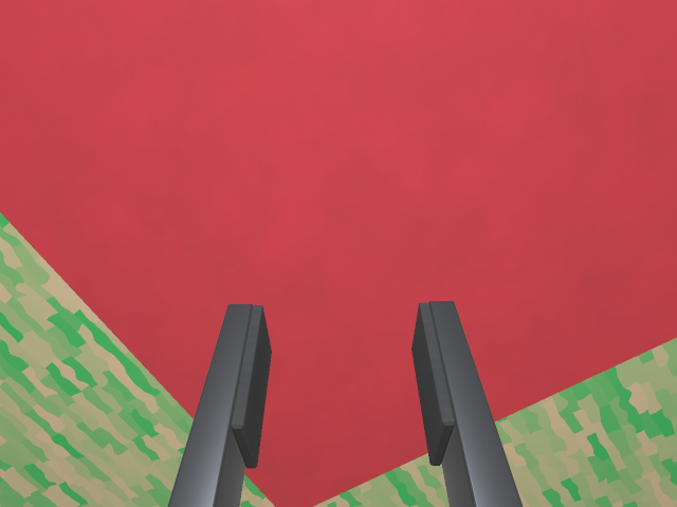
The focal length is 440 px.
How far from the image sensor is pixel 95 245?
421 mm

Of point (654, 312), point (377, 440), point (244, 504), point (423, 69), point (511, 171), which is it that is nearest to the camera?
point (423, 69)

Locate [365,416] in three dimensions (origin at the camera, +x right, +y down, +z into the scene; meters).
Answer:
(0.030, 0.183, 0.489)

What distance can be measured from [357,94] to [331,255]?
5.80 inches

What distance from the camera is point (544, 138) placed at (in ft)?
1.251

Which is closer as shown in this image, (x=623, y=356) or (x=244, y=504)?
(x=623, y=356)

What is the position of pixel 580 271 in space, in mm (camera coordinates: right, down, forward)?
(235, 18, 425)

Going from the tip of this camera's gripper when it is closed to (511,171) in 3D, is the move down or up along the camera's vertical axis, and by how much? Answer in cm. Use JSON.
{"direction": "up", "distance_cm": 9.1}

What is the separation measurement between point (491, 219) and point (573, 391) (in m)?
1.305

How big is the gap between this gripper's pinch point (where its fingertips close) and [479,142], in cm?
32.7

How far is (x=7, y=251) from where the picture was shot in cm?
128.8

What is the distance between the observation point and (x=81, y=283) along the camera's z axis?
43.5cm

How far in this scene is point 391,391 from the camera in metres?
0.477

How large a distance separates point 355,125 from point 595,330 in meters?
0.319

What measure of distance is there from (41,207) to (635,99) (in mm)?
536

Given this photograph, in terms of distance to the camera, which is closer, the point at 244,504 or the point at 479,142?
the point at 479,142

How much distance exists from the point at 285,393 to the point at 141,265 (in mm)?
202

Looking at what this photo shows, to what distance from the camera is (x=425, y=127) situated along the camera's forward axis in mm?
379

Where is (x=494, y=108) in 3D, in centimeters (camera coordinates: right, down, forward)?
(13.3, -12.4, 37.3)

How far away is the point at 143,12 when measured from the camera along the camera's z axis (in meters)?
0.350

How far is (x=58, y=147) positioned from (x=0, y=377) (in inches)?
57.40

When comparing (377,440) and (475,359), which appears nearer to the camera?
(475,359)

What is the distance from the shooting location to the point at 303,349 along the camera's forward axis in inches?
18.07

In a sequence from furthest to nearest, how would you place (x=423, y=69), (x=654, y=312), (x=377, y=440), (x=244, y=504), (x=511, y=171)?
1. (x=244, y=504)
2. (x=377, y=440)
3. (x=654, y=312)
4. (x=511, y=171)
5. (x=423, y=69)

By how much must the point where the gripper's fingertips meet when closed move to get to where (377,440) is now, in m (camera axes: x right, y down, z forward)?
(0.044, 0.198, 0.398)

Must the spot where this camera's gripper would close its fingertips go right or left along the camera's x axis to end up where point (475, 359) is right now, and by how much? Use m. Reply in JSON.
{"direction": "right", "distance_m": 0.144}

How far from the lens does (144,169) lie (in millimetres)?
395
